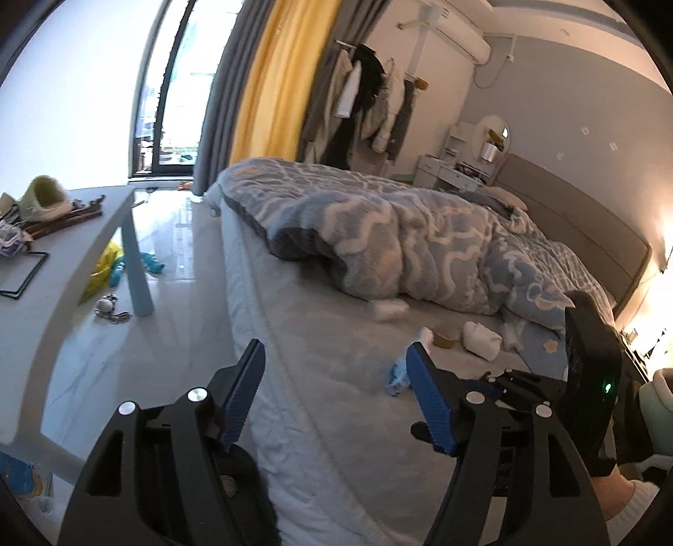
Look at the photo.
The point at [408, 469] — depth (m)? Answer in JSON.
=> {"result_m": 0.20}
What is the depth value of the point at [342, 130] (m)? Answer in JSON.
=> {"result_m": 1.62}
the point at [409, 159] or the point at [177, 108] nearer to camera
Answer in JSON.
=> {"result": "point at [177, 108]"}
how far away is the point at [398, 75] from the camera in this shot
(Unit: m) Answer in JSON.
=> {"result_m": 1.52}
